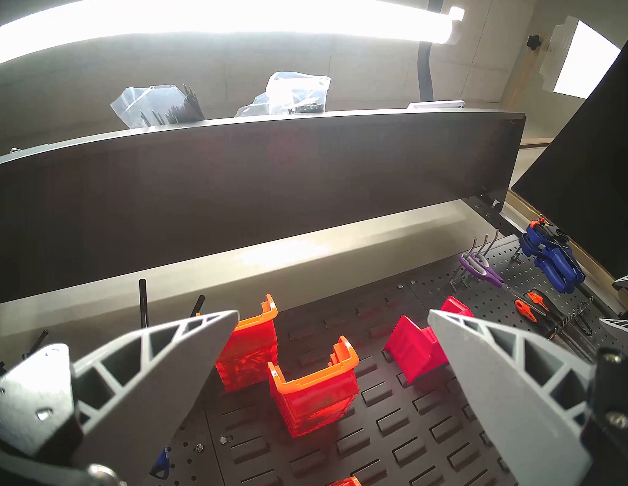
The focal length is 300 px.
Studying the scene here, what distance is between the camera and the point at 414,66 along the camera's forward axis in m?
1.815

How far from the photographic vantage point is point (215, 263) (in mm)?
801

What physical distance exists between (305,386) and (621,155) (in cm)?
76.3

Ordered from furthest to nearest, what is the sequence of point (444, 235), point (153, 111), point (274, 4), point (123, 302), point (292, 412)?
1. point (444, 235)
2. point (123, 302)
3. point (274, 4)
4. point (153, 111)
5. point (292, 412)

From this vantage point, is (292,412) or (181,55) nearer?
(292,412)

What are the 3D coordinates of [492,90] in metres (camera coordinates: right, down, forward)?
(1.464, -1.256, 2.174)

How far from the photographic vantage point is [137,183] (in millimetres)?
468

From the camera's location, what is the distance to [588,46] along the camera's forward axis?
0.787 metres

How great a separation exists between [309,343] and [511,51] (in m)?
2.719

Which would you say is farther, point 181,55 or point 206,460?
point 181,55

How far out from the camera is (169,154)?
0.459m

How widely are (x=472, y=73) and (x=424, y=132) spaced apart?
1.937 meters

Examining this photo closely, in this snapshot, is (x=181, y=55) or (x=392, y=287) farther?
(x=181, y=55)

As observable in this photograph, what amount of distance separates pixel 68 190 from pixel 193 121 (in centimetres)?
22.7

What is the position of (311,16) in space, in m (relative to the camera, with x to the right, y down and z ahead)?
(-0.009, -0.464, 0.554)

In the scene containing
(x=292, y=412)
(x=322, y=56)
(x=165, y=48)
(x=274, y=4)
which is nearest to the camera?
(x=292, y=412)

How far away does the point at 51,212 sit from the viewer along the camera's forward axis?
0.431m

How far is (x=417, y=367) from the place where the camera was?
45.3 cm

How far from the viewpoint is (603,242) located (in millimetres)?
502

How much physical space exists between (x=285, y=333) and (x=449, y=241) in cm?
65.6

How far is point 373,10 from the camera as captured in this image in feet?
1.907

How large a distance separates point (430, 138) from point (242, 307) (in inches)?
23.47

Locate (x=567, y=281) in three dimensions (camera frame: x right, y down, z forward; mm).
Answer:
(572, 91, 586)
